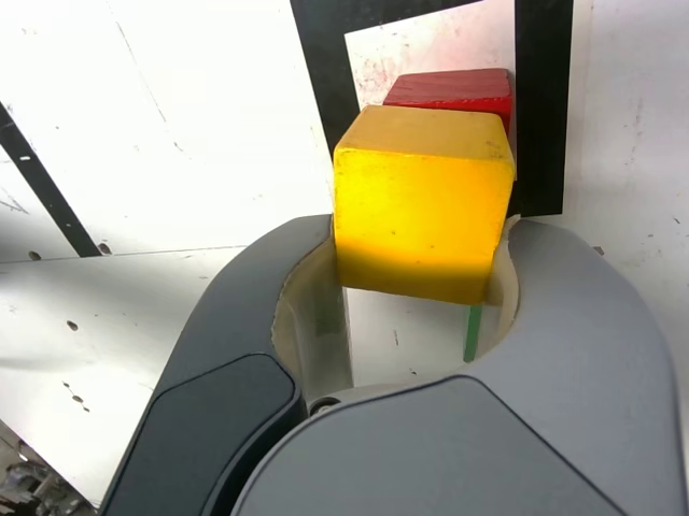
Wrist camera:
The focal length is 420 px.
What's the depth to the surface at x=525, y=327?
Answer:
Around 71 mm.
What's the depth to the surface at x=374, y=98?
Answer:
Around 174 mm.
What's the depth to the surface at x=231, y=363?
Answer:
Around 75 mm.
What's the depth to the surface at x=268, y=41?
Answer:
Around 170 mm.
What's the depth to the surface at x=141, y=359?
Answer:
Around 333 mm.
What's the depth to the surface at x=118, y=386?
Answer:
Around 368 mm.
